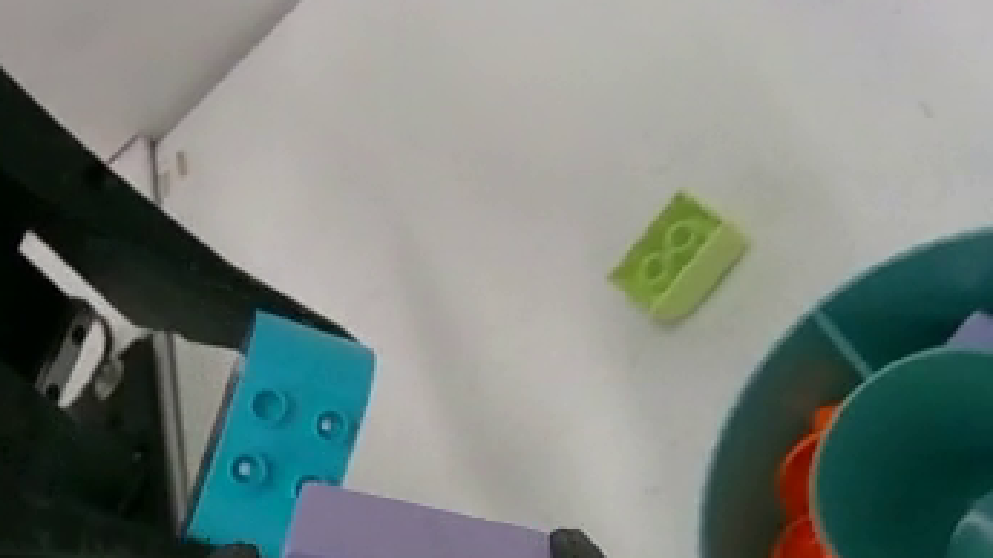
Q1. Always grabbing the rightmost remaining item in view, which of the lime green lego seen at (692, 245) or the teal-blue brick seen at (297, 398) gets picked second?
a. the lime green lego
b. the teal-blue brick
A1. b.

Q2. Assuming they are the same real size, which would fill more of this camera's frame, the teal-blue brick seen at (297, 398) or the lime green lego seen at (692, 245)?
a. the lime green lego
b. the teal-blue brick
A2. b.

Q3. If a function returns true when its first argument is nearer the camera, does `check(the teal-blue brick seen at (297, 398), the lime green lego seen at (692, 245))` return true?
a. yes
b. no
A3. a.

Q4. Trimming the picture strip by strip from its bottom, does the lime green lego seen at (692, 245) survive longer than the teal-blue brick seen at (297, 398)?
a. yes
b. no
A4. a.

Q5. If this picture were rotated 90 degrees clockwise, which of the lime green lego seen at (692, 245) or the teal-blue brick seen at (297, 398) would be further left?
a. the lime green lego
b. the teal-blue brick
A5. b.

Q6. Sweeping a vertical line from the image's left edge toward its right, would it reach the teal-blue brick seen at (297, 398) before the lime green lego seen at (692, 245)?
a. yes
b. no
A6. a.

